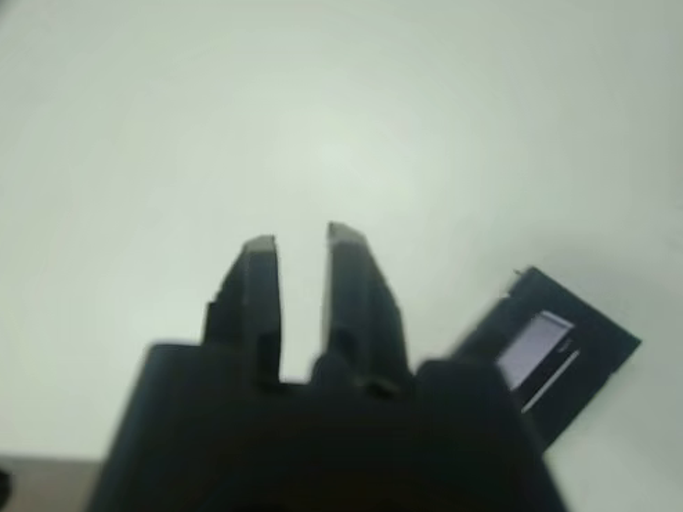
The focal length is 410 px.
Compute the depth of the spot at (237, 147) in camera coordinates. Use a full sentence.
Answer: Measured from the camera, the spot at (237, 147) is 27.2 cm away.
Please compute the straight-line distance between the spot at (237, 147) and the spot at (438, 287). Use a full sentence.
Answer: Taking depth into account, the spot at (237, 147) and the spot at (438, 287) are 15.8 cm apart.
is the camera less than 40 cm away from the spot at (232, 224)
Answer: yes
Estimate depth: the spot at (405, 273). Use a full sentence.
Answer: Along the camera's viewing axis, the spot at (405, 273) is 23.1 cm out.
